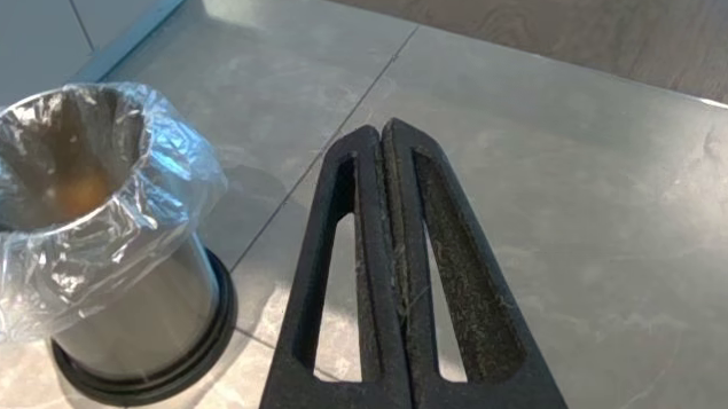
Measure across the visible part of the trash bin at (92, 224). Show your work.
Real size: about 34.9 cm
Endpoints: (52, 91), (147, 401)
Size in the image = sqrt((147 - 52)^2 + (401 - 91)^2) = 324 px
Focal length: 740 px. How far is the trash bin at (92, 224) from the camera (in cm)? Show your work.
Distance = focal length * real size / size in the image = 740 * 34.9 / 324 = 79.7 cm
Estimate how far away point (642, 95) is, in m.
1.013
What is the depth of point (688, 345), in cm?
77.5
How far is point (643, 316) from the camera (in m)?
0.804
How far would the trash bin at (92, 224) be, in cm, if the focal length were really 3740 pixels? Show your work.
Distance = focal length * real size / size in the image = 3740 * 34.9 / 324 = 402.9 cm
